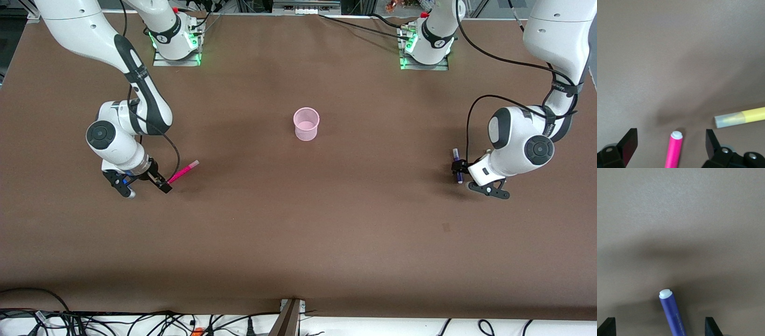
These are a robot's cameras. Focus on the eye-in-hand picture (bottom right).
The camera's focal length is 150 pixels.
gripper move toward the purple pen at column 676, row 324 ... right: 2 cm, down: 1 cm, forward: 1 cm
